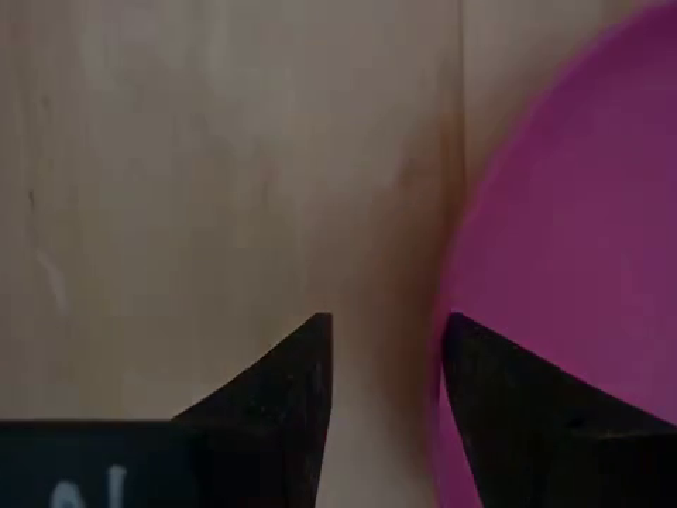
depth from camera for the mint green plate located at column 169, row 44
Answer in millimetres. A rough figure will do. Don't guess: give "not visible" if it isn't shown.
not visible
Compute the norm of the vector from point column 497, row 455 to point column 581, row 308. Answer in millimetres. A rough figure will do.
about 75 millimeters
